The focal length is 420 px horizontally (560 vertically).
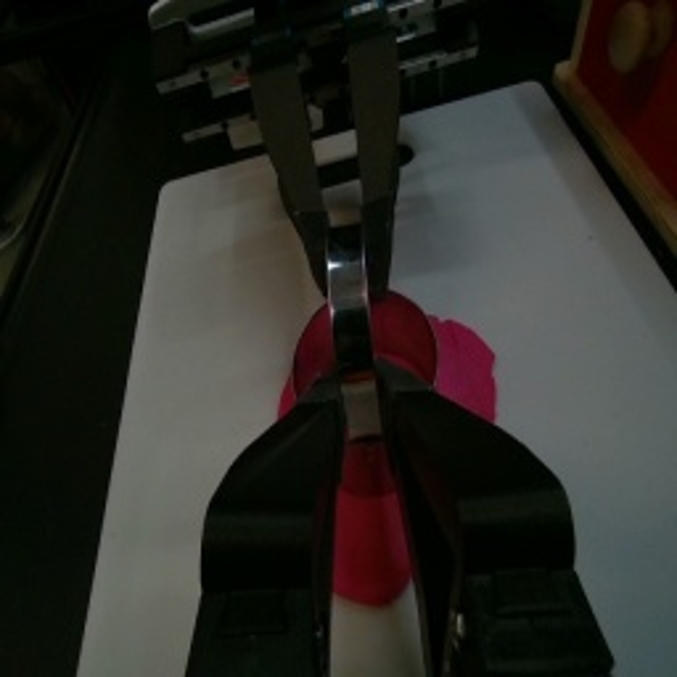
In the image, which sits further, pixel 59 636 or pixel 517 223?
pixel 517 223

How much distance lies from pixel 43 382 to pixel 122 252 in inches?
3.14

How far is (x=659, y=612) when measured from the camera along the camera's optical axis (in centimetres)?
13.7

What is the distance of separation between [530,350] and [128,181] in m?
0.299

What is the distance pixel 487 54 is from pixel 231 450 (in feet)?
0.946

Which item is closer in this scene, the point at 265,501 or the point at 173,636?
the point at 265,501

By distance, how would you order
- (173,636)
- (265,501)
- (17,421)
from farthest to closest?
(17,421) > (173,636) > (265,501)

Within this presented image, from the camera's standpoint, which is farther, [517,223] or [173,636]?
[517,223]

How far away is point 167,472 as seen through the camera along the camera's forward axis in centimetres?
19.4

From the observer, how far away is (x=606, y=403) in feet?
0.568

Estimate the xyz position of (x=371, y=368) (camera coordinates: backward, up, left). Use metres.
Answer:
(-0.128, -0.007, -0.011)

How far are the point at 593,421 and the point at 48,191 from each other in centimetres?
39.3

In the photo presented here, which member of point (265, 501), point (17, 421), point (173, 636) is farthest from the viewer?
point (17, 421)

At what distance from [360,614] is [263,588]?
0.095 metres

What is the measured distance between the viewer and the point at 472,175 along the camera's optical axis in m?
0.254

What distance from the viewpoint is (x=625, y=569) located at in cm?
14.4

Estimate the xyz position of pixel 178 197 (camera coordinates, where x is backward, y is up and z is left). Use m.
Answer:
(-0.297, 0.077, 0.113)

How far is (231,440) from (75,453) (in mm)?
84

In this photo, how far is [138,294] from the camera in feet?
0.840

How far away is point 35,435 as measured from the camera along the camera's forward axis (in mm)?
218

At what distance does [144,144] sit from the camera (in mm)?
343

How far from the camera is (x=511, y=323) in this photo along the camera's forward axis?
19.9cm

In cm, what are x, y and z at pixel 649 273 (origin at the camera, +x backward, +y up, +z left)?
(-19.9, 2.4, -15.2)
